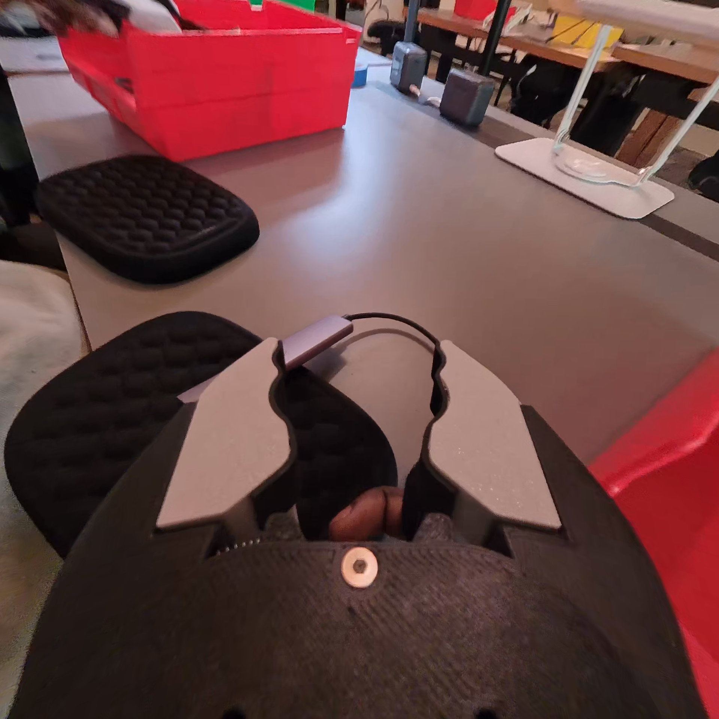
The camera is separated from the surface at 677,296 by 29.1 centimetres.
The surface at 512,5 and the surface at 697,220 sit about 185.4 centimetres from each other.
Comparing the surface at 574,54 and the surface at 225,544, the more distant object is the surface at 574,54.
